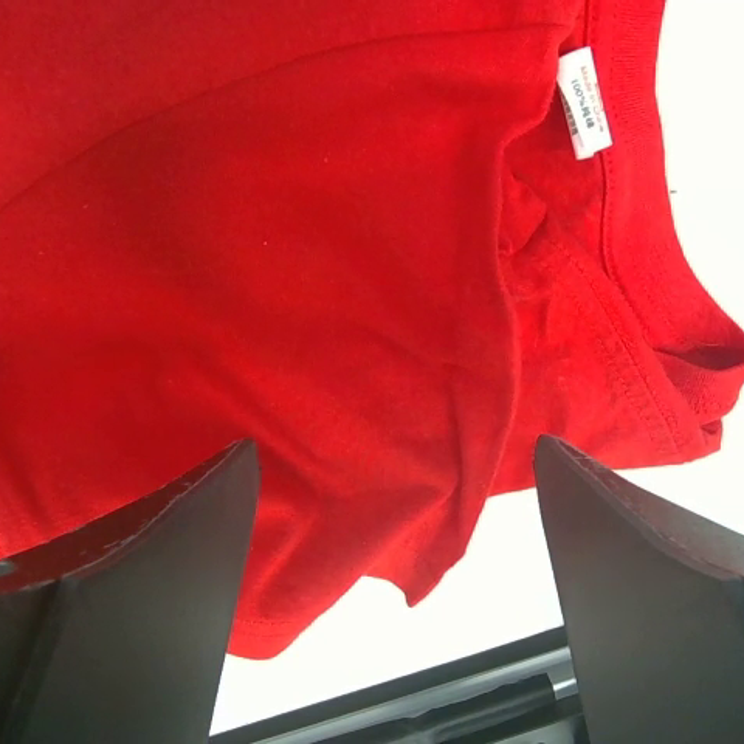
remaining TCP advance to the red cloth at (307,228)?
5.6 centimetres

remaining TCP advance to the small white label?
7.8 centimetres

Could you tell me how far to the left or right the small white label is from the fingers?
right 4.6 centimetres

What's the horizontal offset of the red cloth from the tool tip in this view?
left 2.4 centimetres

